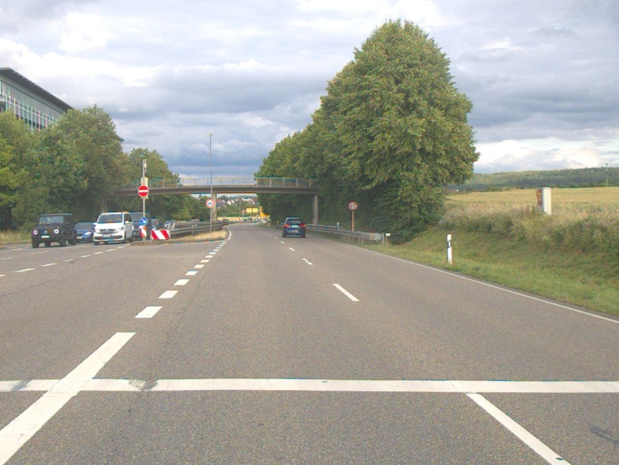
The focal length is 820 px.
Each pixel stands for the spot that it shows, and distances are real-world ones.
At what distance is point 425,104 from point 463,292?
35.3 m

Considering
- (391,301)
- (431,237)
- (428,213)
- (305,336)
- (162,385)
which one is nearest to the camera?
(162,385)

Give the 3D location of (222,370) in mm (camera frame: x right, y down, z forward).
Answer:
(-863, 1301, 8148)

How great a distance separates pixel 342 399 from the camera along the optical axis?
7.06 meters

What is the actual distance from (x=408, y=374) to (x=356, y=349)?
164 cm

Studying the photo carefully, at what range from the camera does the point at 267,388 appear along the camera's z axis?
730 cm

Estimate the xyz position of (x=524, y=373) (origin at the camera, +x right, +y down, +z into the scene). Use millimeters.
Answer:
(2123, 1335, 8288)

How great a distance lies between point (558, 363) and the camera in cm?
900

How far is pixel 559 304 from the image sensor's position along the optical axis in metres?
15.2

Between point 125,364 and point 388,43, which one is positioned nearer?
point 125,364

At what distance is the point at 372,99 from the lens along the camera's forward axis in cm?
4972

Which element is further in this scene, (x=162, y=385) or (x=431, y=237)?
(x=431, y=237)

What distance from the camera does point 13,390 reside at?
23.6ft

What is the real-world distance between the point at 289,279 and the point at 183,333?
9.56 meters

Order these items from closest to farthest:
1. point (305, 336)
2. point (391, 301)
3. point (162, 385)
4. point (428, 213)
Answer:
point (162, 385) < point (305, 336) < point (391, 301) < point (428, 213)

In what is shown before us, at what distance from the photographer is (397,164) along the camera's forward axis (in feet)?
164

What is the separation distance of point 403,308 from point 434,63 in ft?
140

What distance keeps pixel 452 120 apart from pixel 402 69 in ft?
14.1

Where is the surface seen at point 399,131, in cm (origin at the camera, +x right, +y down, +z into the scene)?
(533, -569, 4885)

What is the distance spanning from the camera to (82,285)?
716 inches

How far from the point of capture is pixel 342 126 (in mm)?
50547

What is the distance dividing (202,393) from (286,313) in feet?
19.4
